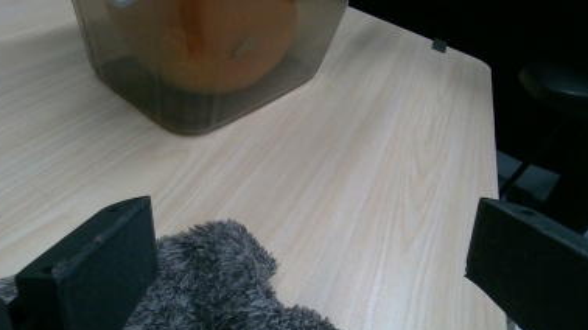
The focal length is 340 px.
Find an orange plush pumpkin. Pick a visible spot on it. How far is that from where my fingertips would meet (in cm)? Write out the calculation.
Where the fingertips would meet: pixel (310, 209), depth: about 11.4 cm
Orange plush pumpkin: pixel (209, 42), depth: about 20.2 cm
Ahead = object depth - fingertip depth = 20.2 - 11.4 = 8.8 cm
Right of the fingertips: about -5.3 cm
Down from the fingertips: about -9.4 cm
Distance = sqrt(ahead^2 + right^2 + down^2) = sqrt(8.8^2 + (-5.3)^2 + (-9.4)^2) = 13.9 cm
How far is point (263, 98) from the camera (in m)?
0.294
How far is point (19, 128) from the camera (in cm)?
22.3
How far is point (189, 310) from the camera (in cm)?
15.4
